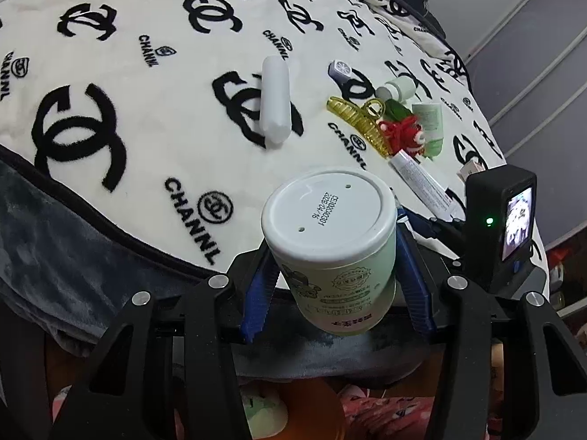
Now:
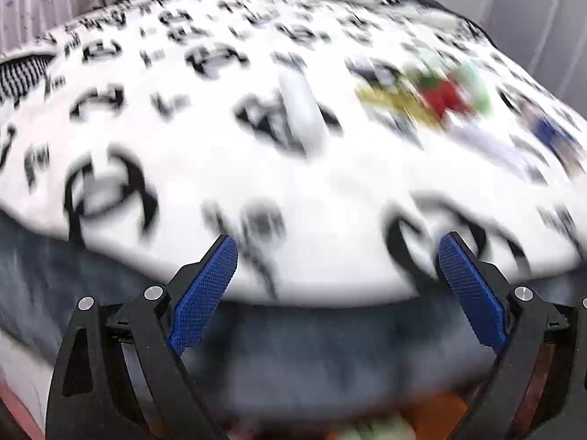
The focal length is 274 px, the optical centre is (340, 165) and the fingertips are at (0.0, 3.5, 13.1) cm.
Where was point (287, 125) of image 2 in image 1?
[258, 111]
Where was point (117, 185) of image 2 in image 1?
[90, 126]
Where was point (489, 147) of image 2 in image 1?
[425, 190]
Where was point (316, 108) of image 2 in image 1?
[287, 103]
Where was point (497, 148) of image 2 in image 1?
[431, 194]
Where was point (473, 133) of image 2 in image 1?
[415, 174]
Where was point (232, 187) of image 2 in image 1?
[194, 165]
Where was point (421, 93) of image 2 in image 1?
[384, 120]
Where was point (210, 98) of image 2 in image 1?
[194, 55]
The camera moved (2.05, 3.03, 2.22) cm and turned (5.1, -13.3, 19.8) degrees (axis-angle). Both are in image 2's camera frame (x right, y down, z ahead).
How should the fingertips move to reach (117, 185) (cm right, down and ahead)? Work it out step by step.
Match in image 1: (90, 126)
Lens distortion: too large to triangulate
Estimated depth ≈ 16.4 cm
Right of the camera ≈ -17.7 cm
Down from the camera ≈ 1.6 cm
Offset = (right, down, depth) − fingertips = (-17.7, 1.6, 16.4) − (0.0, 3.5, 13.1) = (-17.7, -1.9, 3.3) cm
Is that point where the fingertips would close? no
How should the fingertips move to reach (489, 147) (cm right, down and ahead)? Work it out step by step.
Match in image 1: (425, 190)
Lens distortion: too large to triangulate
Estimated depth ≈ 27.5 cm
Right of the camera ≈ 16.8 cm
Down from the camera ≈ -2.0 cm
Offset = (right, down, depth) − fingertips = (16.8, -2.0, 27.5) − (0.0, 3.5, 13.1) = (16.8, -5.5, 14.4) cm
Is that point where the fingertips would close? no
